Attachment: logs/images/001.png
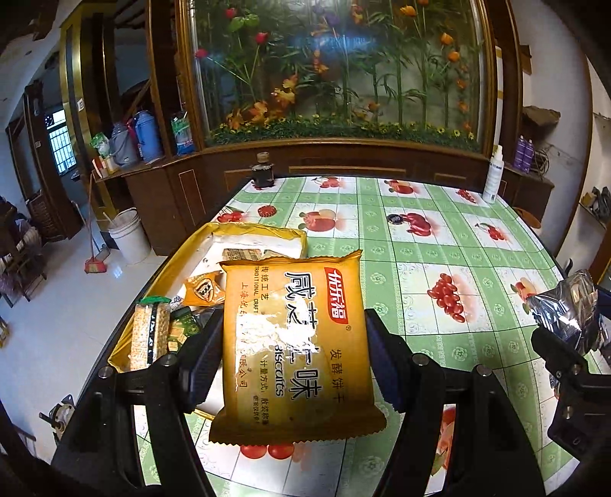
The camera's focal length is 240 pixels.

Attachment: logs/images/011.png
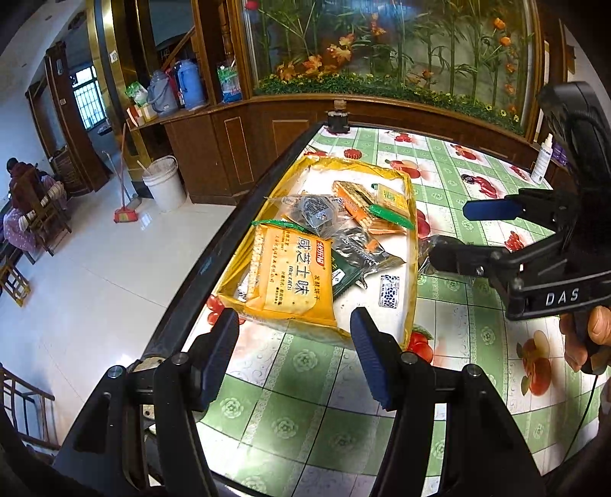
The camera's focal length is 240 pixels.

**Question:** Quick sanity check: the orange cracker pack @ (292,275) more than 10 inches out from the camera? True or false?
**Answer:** False

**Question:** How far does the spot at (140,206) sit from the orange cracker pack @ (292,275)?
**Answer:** Around 89.2 inches, point to point.

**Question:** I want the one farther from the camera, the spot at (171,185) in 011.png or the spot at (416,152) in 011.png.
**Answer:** the spot at (171,185) in 011.png

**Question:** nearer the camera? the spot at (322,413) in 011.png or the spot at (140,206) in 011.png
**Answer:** I'd say the spot at (322,413) in 011.png.

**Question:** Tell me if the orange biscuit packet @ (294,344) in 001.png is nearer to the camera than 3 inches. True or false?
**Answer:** False

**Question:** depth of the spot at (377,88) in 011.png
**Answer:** I'd estimate 40.0 inches.

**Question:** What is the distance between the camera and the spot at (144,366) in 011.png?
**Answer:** About 6.0 inches.

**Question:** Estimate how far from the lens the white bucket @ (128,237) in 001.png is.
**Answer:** The camera is 59.7 inches from the white bucket @ (128,237) in 001.png.

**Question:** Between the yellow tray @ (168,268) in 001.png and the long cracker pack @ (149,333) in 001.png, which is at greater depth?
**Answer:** The yellow tray.

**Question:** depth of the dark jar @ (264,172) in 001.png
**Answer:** 23.9 inches.

